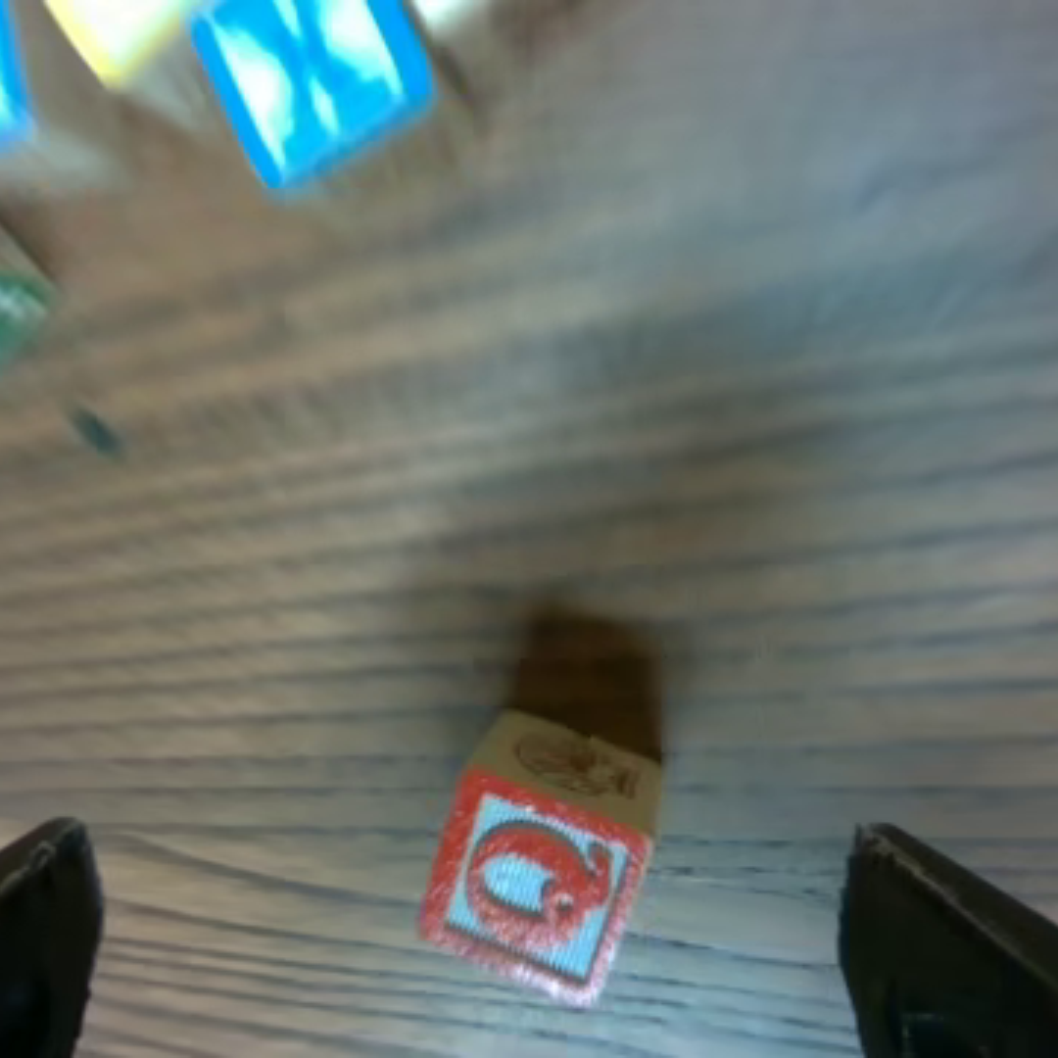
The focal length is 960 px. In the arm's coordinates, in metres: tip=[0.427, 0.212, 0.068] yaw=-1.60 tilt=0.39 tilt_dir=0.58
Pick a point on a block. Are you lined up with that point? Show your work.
Block: at (548, 839)
Where the gripper would land: (563, 681)
Offset right in the image ≈ 0.002 m
Offset up in the image ≈ -0.015 m
Image right, in the arm's axes = (cos(yaw), sin(yaw)) = (cos(-1.60), sin(-1.60)) = (-0.029, -1.000)
Image up, in the arm's axes = (-sin(yaw), cos(yaw)) = (1.000, -0.029)
Move = offset right * image right + offset up * image up = 0.002 * (-0.029, -1.000) + (-0.015) * (1.000, -0.029) = (-0.015, -0.002) m
New position = tip + move = (0.427, 0.212) + (-0.015, -0.002) = (0.412, 0.210) m
Distance to move = sqrt((-0.015)^2 + (-0.002)^2) = 0.015 m
Lined up (within 0.02 m)? 0.015 < 0.02, so yes
